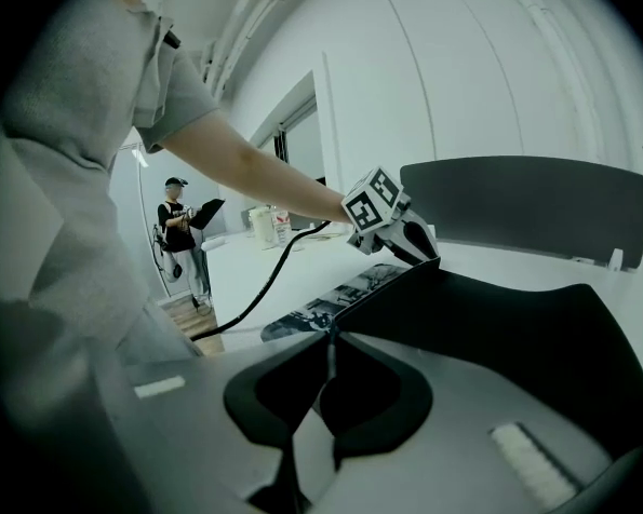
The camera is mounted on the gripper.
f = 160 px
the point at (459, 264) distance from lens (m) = 0.291
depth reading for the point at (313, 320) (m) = 0.225
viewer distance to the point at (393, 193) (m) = 0.235
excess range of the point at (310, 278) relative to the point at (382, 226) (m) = 0.117
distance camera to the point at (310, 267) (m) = 0.430
